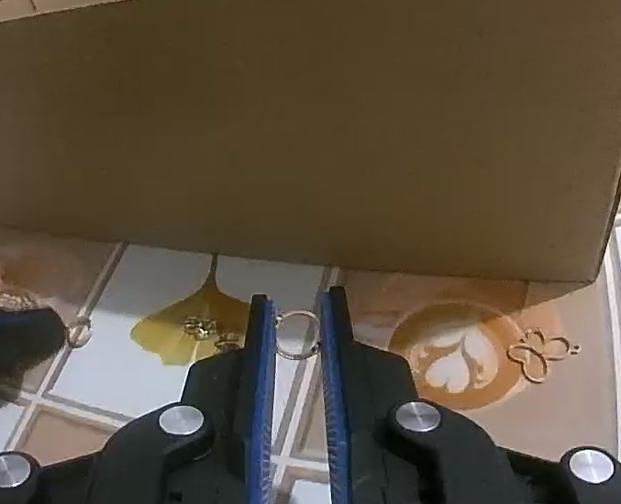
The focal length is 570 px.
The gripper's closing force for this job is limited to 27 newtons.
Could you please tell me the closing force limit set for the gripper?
The gripper's closing force limit is 27 newtons.
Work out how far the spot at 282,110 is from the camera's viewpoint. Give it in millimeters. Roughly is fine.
149mm
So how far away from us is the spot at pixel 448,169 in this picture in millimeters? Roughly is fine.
152mm
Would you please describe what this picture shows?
A black gripper with two jaws is held over a patterned, tile-like surface with a gold-coloured ring between its jaws, other small metallic pieces nearby and a brown cardboard box behind.
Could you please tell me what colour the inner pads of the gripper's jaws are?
The inner pads of the gripper's jaws are blue.
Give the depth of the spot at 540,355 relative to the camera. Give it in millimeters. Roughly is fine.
165mm
